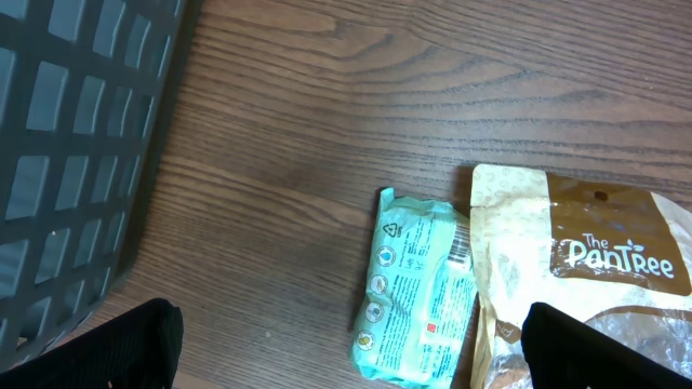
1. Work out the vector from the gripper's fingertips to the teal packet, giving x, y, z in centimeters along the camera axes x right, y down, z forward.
(4.4, 4.3, 13.1)
